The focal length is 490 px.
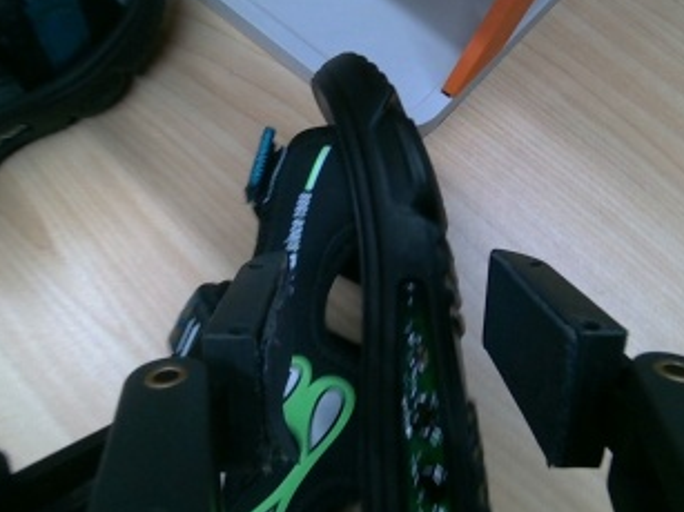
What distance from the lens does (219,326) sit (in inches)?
2.87

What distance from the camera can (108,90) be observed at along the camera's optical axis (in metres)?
0.217

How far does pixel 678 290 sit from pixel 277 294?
19.2 centimetres

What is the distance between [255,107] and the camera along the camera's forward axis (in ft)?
0.738

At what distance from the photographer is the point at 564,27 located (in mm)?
238

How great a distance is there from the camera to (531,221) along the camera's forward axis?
0.687 ft

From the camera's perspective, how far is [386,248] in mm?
118

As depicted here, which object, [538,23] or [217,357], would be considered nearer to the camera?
[217,357]

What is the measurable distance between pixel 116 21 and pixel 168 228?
0.094 metres

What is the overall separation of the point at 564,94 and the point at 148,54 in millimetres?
198

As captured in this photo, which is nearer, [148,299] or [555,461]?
[555,461]

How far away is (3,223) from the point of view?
0.684 feet

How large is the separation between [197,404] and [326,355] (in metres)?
0.068

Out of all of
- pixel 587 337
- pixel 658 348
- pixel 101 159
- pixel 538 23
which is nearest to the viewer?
pixel 587 337

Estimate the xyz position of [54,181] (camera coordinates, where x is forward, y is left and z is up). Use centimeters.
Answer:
(21.4, 12.7, 3.3)

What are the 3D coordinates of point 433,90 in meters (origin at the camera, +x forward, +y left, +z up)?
(0.216, -0.041, 0.075)

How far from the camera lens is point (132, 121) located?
0.732ft

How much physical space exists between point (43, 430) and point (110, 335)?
0.042 m

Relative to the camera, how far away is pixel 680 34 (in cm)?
23.7

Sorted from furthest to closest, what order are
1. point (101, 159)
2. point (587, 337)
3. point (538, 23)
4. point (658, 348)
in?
point (538, 23), point (101, 159), point (658, 348), point (587, 337)

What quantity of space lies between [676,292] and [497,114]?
0.357 ft

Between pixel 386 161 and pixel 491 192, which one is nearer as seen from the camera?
pixel 386 161

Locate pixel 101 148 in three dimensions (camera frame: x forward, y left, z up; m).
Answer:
(0.219, 0.109, 0.049)
